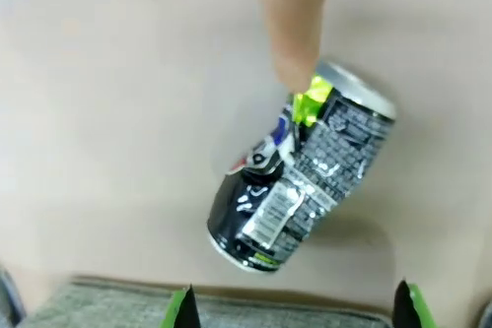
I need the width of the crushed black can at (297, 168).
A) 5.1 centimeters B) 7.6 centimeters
A) 5.1 centimeters
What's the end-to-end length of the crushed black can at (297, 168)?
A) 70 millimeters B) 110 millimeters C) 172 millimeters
B) 110 millimeters
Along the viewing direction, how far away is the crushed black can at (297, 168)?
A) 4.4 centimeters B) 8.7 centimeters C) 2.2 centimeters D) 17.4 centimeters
D) 17.4 centimeters
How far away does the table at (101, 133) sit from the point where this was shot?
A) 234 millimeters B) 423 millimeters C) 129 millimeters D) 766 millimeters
A) 234 millimeters
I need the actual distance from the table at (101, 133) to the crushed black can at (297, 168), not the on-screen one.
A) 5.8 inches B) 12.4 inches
A) 5.8 inches
